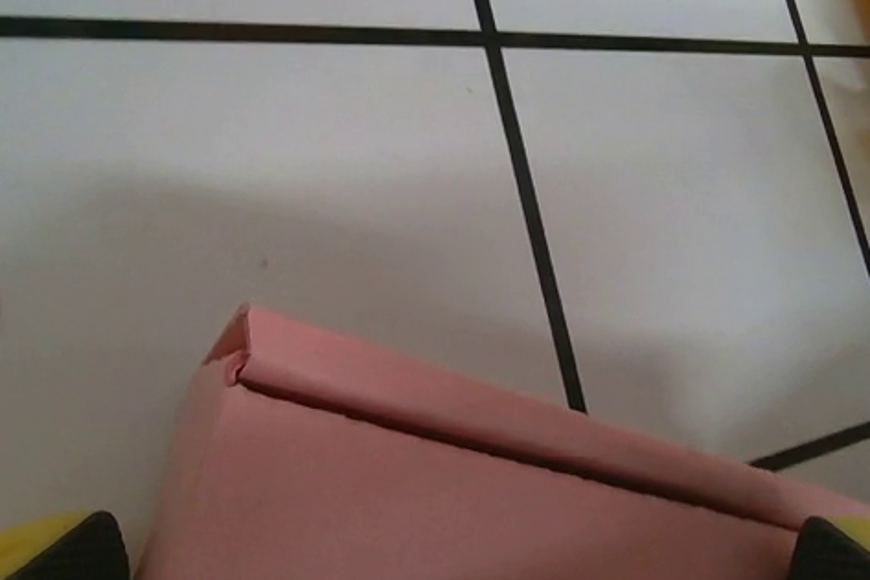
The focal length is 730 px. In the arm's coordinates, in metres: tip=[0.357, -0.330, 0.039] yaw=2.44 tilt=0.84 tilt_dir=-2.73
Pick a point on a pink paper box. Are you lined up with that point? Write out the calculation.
Pink paper box: at (392, 536)
Going straight down, the gripper lands at: (459, 549)
Gap right in the image ≈ -0.013 m
Gap up in the image ≈ 0.002 m
Image right, in the arm's axes = (cos(yaw), sin(yaw)) = (cos(2.44), sin(2.44)) = (-0.764, 0.645)
Image up, in the arm's axes = (-sin(yaw), cos(yaw)) = (-0.645, -0.764)
Move = gap right · image right + gap up · image up = -0.013 · (-0.764, 0.645) + 0.002 · (-0.645, -0.764) = (0.009, -0.010) m
Target = tip + move = (0.357, -0.330) + (0.009, -0.010) = (0.366, -0.340) m
Distance to move = √(0.009² + (-0.010)²) = 0.013 m
Lined up (within 0.02 m)? 0.013 < 0.02, so yes
